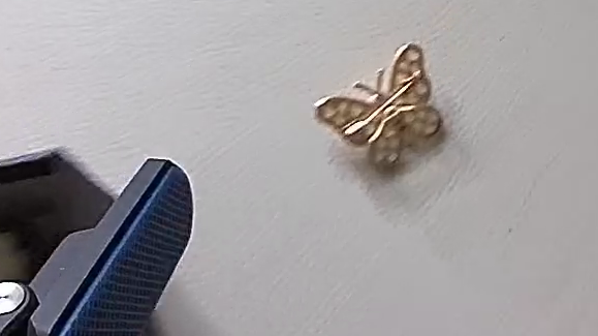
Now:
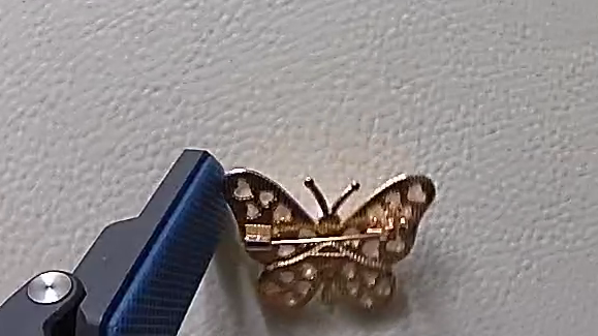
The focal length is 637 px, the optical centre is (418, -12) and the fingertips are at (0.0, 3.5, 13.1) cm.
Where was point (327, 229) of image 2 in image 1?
[380, 103]
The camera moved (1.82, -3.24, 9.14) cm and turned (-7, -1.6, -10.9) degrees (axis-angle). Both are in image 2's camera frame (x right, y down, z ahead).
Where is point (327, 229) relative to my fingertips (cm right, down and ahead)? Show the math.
In image 1: (380, 103)
Lens distortion: noticeable, but triangulation still works here
Without the rotation = (380, 103) rotated by (7, 1.6, 10.9) degrees = (385, 17)
Shift in y = 17 - 229 = -212 px
Pixels from centre = 17 - (-12) = 29 px
Depth = (focal length · move down - pixels from centre · move ahead) / shift = (637 · (-3.24) - 29 · 9.14) / (-212) = (-2063.88 - 265.06) / (-212) = -2328.94 / (-212) = 11.0 cm
Right of the camera ≈ -1.7 cm
Down from the camera ≈ 4.4 cm
From the fingertips = (right, down, depth) - fingertips = (-1.7, 4.4, 11.0) - (0.0, 3.5, 13.1) = (-1.7, 0.9, -2.1) cm
Would the fingertips close on that exact spot? yes
